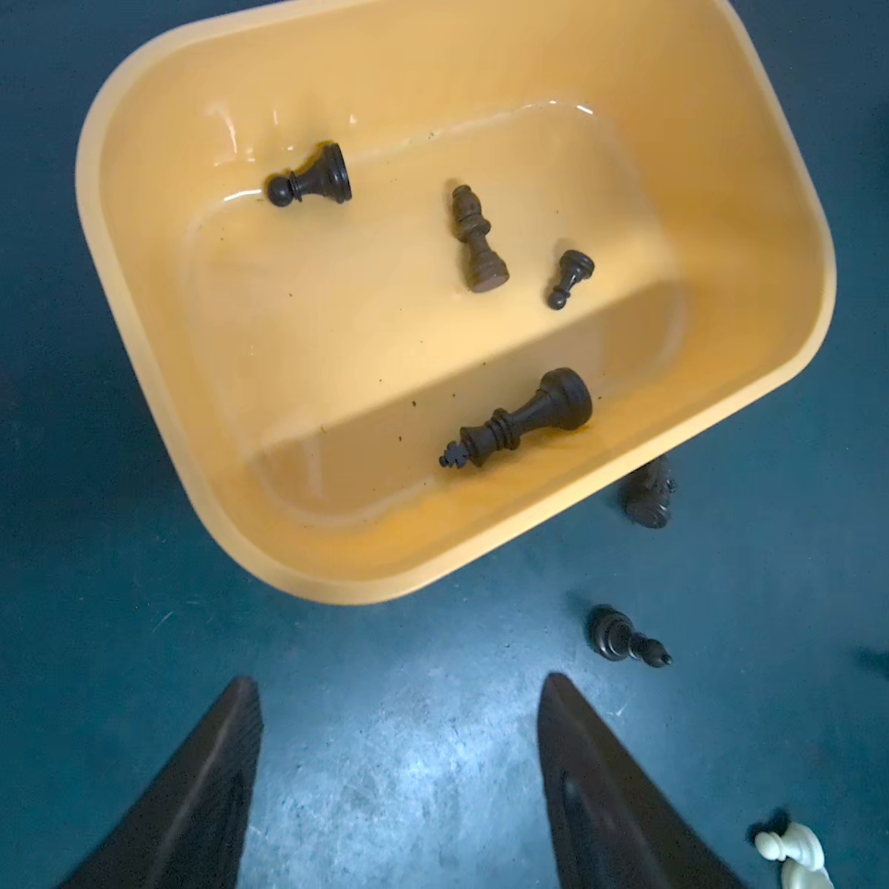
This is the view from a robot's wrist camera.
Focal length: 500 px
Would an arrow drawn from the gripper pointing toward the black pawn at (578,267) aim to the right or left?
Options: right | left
right

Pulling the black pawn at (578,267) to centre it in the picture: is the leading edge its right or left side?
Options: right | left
left

